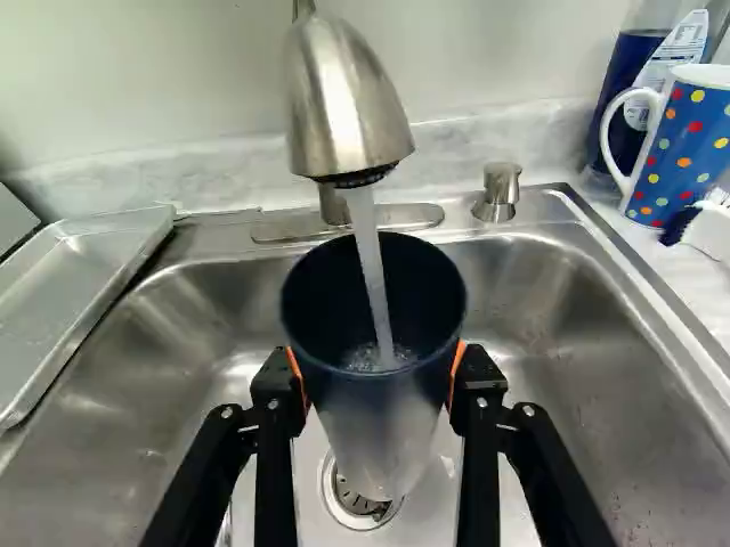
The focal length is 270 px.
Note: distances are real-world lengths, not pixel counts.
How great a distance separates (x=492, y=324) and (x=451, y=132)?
0.278 m

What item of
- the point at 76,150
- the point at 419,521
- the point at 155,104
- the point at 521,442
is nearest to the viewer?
the point at 521,442

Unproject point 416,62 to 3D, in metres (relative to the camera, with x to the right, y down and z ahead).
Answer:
(0.051, -0.276, 0.333)

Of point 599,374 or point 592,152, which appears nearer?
point 599,374

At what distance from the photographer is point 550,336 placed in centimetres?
35.7

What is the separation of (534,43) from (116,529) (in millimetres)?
724

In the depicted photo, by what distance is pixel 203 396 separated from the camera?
1.343 feet

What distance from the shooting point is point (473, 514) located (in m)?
0.082

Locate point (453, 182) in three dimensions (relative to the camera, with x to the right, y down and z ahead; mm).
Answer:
(117, -155, 412)

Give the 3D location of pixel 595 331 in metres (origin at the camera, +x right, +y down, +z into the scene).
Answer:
(0.234, 0.049, 0.287)

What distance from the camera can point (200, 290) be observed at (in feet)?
1.227

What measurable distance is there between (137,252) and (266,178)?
7.55 inches

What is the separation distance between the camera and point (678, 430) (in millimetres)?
202

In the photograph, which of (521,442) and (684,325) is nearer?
(521,442)

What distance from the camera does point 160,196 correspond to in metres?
0.419

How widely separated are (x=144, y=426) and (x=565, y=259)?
1.756 feet

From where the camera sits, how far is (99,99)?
0.347 meters

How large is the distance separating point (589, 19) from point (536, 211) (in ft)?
0.723

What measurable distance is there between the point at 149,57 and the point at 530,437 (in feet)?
1.713

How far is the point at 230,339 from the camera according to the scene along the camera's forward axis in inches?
16.98

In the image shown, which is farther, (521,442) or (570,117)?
(570,117)

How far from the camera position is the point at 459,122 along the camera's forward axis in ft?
1.179

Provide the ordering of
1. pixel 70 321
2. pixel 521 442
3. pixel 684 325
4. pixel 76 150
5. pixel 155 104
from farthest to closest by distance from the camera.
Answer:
pixel 76 150, pixel 155 104, pixel 70 321, pixel 684 325, pixel 521 442
